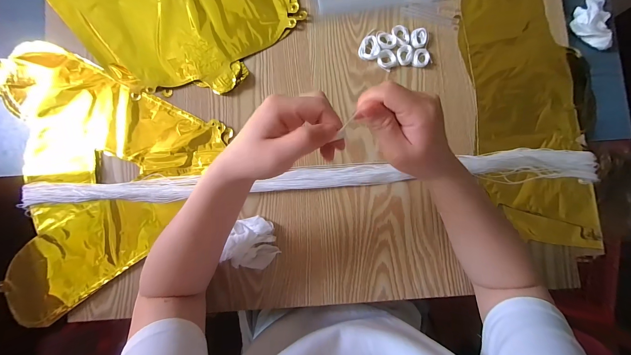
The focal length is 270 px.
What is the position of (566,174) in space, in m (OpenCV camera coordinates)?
(0.374, -0.004, 0.396)

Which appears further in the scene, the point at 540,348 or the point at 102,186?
the point at 102,186

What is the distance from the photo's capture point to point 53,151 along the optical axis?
0.398 metres

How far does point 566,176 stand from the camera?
39.5 cm

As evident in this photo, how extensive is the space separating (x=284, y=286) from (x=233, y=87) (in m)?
0.301

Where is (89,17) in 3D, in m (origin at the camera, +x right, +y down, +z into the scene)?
(-0.342, -0.241, 0.403)

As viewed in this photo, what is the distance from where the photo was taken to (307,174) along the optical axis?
1.264 ft

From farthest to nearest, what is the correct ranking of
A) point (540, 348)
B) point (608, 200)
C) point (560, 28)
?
point (608, 200), point (560, 28), point (540, 348)

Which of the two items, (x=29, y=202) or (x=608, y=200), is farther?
(x=608, y=200)

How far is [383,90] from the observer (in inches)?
8.01

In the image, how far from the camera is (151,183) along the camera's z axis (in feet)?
1.256

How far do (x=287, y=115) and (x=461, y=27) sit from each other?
0.379 m

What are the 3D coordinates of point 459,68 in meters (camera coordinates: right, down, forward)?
(0.221, -0.167, 0.409)

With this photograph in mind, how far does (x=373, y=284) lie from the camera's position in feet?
1.242

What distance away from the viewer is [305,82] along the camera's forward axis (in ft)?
1.332

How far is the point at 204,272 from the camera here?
1.057 ft

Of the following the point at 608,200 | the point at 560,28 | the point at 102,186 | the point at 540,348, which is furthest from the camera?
the point at 608,200

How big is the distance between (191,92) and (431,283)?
0.454 m

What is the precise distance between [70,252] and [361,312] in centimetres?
43.9

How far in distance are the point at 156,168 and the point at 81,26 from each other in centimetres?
24.6

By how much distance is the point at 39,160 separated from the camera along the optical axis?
0.398 meters

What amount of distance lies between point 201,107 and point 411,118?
1.054 ft

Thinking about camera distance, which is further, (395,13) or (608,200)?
(608,200)
